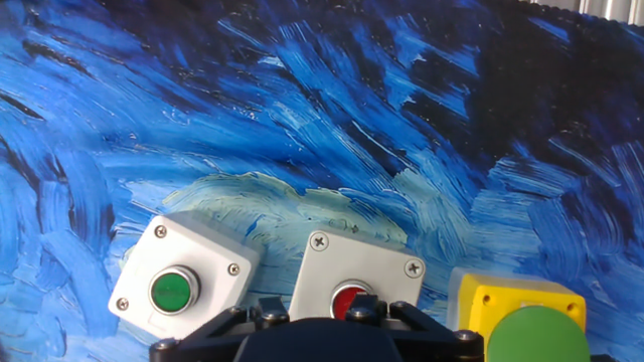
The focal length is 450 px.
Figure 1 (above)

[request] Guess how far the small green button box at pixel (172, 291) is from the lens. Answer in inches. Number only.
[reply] 10.6
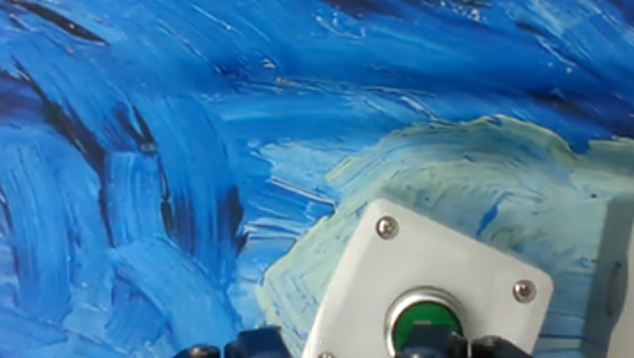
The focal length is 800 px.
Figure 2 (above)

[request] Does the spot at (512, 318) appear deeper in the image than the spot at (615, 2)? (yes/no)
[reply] no
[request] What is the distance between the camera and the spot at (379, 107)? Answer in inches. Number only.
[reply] 13.5
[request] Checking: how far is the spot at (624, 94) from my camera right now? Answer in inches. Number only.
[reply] 13.2
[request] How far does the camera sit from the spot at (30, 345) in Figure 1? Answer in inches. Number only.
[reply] 13.9
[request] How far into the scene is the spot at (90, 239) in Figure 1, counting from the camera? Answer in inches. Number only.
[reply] 14.0
